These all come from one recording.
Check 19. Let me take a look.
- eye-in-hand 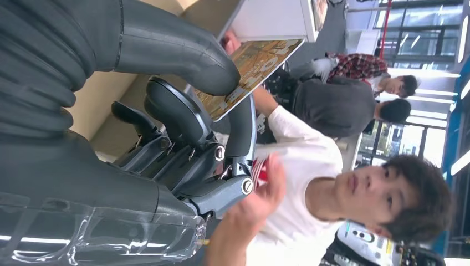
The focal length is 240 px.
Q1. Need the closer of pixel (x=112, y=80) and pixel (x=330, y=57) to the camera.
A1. Pixel (x=112, y=80).

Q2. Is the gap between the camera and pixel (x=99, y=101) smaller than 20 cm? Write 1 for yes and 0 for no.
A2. 0

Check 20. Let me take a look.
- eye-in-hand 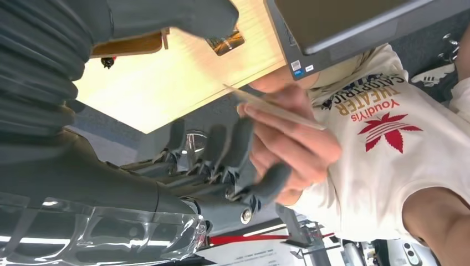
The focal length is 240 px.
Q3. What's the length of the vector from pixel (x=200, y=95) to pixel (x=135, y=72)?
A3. Roughly 13.7 cm.

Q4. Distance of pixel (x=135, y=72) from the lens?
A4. Roughly 41.8 cm.

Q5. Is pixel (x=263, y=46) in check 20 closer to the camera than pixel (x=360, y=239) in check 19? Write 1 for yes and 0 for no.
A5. 1

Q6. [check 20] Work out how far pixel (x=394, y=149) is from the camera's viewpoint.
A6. Roughly 47.8 cm.

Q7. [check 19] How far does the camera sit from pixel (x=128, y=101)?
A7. Roughly 40.1 cm.

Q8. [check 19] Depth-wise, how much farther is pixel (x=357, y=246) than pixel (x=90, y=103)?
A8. Roughly 115.0 cm.

